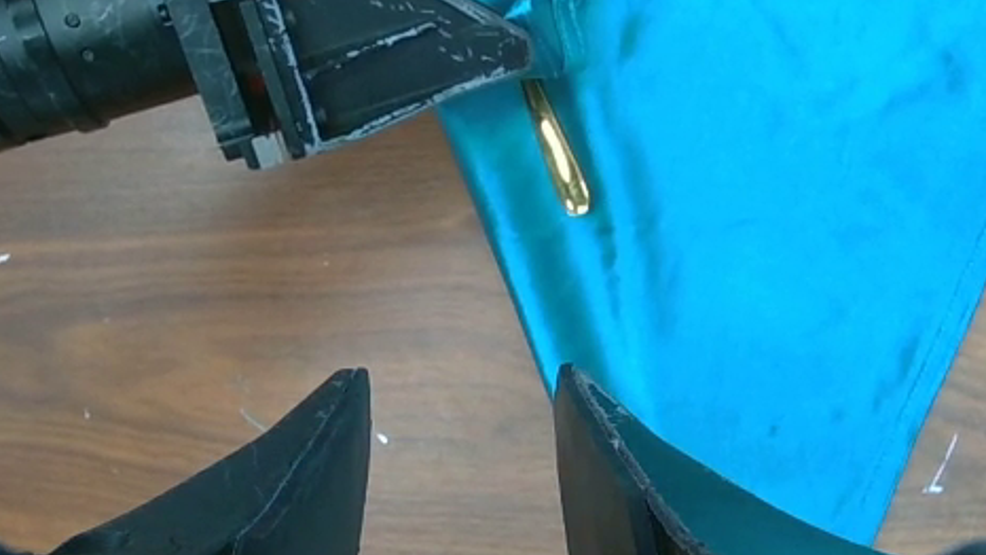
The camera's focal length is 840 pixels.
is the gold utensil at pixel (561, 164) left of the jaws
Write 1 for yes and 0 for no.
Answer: 0
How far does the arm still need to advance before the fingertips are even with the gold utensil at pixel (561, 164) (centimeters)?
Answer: 16
